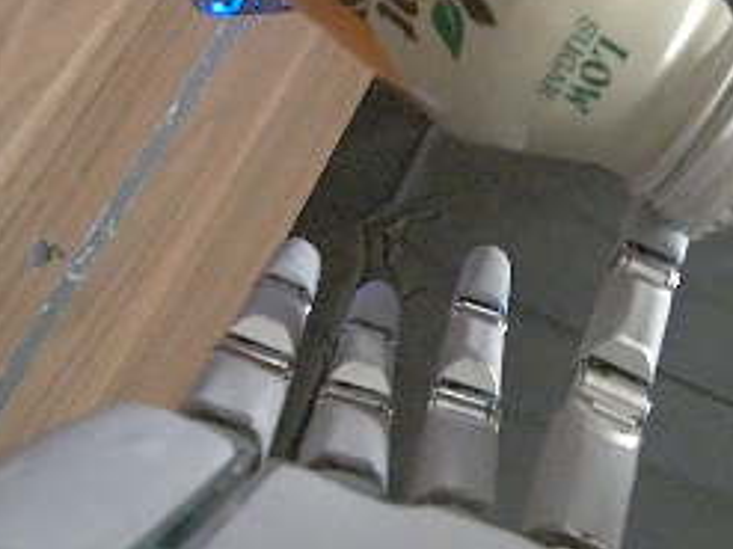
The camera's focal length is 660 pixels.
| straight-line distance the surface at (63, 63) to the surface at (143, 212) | 10.2 cm |
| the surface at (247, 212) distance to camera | 51.2 cm |
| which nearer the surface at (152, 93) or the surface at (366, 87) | the surface at (152, 93) |
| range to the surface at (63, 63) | 28.3 cm |
